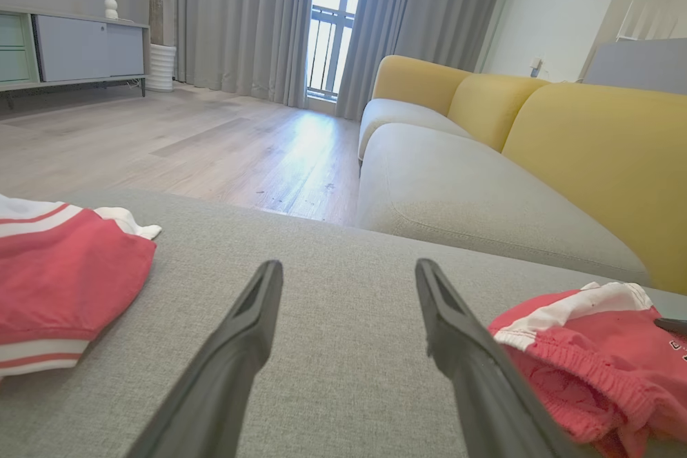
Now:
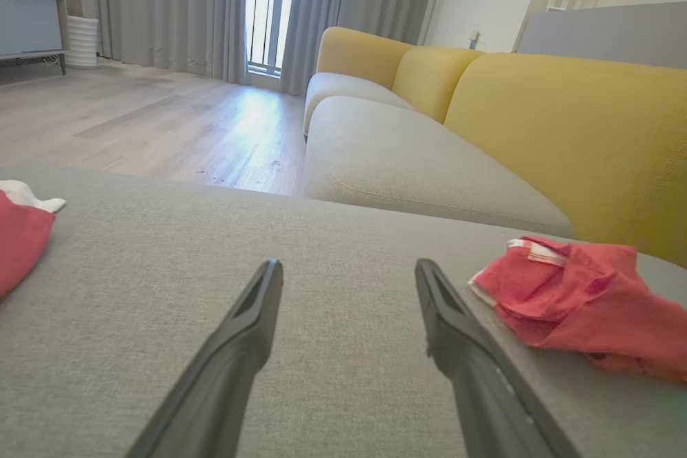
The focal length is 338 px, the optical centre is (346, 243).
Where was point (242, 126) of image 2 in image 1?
[299, 149]
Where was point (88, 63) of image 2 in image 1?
[165, 87]
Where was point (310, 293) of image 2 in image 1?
[388, 338]
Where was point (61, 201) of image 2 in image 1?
[158, 227]
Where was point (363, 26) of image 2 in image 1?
[420, 54]
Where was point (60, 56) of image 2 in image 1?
[141, 79]
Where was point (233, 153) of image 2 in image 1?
[291, 175]
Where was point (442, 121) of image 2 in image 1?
[500, 149]
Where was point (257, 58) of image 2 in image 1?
[316, 84]
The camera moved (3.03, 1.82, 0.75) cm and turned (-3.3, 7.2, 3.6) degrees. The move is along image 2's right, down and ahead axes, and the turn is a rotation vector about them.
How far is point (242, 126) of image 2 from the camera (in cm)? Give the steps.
Match in image 1: (299, 149)
Lens distortion: small
Without the rotation = (299, 149) rotated by (3.3, -7.2, -3.6) degrees = (247, 129)
Disparity in x = 247 - 242 = 5 px, too small to triangulate
Estimated depth ~ 203.0 cm
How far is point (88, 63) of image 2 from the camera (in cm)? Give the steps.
Match in image 1: (165, 87)
Lens distortion: too large to triangulate
Estimated depth ~ 252.5 cm
